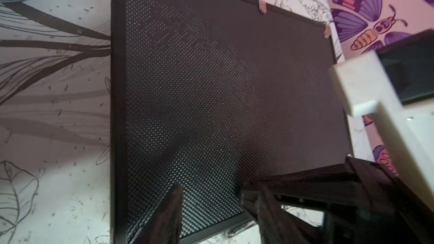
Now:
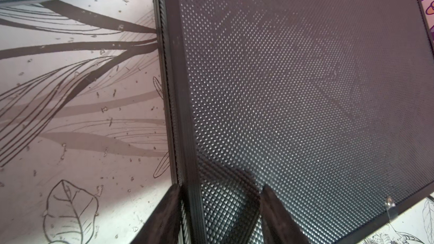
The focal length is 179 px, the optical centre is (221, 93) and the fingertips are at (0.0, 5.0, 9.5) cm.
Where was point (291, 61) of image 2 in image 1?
[216, 75]
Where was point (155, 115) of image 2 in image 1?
[103, 110]
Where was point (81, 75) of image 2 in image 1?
[35, 69]
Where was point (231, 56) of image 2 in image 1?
[166, 67]
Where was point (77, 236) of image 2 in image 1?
[13, 212]
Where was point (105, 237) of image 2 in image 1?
[41, 214]
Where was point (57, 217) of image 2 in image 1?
out of view
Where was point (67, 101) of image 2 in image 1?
[18, 90]
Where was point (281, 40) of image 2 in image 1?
[210, 58]
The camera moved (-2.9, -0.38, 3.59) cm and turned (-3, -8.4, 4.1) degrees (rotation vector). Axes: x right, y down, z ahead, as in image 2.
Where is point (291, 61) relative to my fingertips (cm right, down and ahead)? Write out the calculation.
Same point in image 1: (216, 75)
Lens distortion: small
With the camera's turn undone = (216, 75) rotated by (3, 8.4, -4.1) degrees = (241, 65)
Disparity in x = 241 - 291 = -50 px
Pixels from centre = 241 - 221 = 20 px
Depth = (focal length · move right - pixels from centre · move ahead) / disparity = (179 · (-2.9) - 20 · 3.59) / (-50) = (-519.1 - 71.8) / (-50) = -590.9 / (-50) = 11.8 cm
Right of the camera = (x - centre x) · depth / focal length = (291 - 221) · 11.8 / 179 = 4.6 cm
Down from the camera = (y - centre y) · depth / focal length = (61 - 93) · 11.8 / 179 = -2.1 cm
From the fingertips = (right, down, depth) - fingertips = (4.6, -2.1, 11.8) - (0.0, 5.0, 9.5) = (4.6, -7.1, 2.3) cm
Between the fingers? no
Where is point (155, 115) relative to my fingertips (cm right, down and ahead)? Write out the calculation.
Same point in image 1: (103, 110)
Lens distortion: small
With the camera's turn undone = (103, 110) rotated by (3, 8.4, -4.1) degrees = (139, 106)
Disparity in x = 139 - 155 = -16 px
Pixels from centre = 139 - 221 = -82 px
Depth = (focal length · move right - pixels from centre · move ahead) / disparity = (179 · (-2.9) - (-82) · 3.59) / (-16) = (-519.1 - (-294.38)) / (-16) = -224.72 / (-16) = 14.0 cm
Right of the camera = (x - centre x) · depth / focal length = (155 - 221) · 14.0 / 179 = -5.2 cm
Down from the camera = (y - centre y) · depth / focal length = (115 - 93) · 14.0 / 179 = 1.7 cm
From the fingertips = (right, down, depth) - fingertips = (-5.2, 1.7, 14.0) - (0.0, 5.0, 9.5) = (-5.2, -3.3, 4.5) cm
Between the fingers? no
